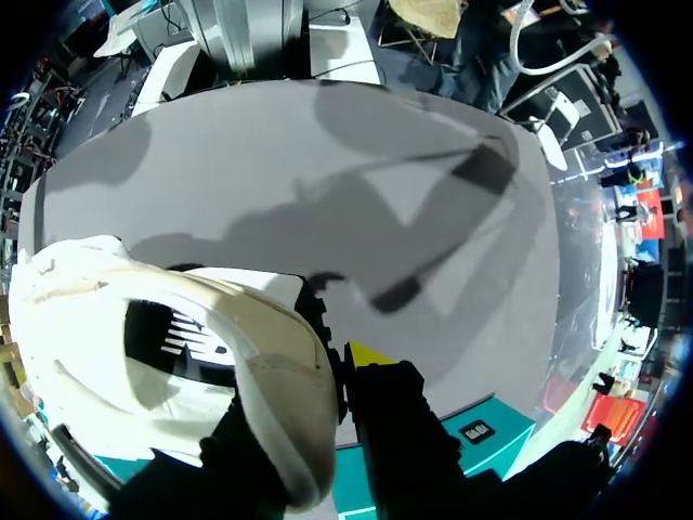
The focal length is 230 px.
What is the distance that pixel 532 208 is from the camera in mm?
374

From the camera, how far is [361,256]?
29.9 cm

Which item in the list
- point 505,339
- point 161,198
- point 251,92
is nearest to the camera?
point 161,198

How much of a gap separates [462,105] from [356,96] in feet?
0.774

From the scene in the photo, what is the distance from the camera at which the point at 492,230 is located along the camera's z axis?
343 millimetres

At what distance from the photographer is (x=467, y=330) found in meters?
0.332

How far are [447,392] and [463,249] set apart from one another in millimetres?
254

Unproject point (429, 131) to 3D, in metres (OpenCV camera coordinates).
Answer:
(0.152, -0.215, 0.321)

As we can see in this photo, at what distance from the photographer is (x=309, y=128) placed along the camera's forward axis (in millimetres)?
287

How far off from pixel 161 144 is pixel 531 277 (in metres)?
0.743

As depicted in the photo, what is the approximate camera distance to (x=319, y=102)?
11.41 inches

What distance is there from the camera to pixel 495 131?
0.356m

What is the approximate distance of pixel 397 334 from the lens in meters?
0.308

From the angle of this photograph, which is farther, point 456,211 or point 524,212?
point 524,212

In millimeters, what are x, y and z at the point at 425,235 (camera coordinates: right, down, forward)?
(125, -35, 316)

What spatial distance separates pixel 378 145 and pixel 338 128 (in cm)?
6.4

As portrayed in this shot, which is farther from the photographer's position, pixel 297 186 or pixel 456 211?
pixel 456 211
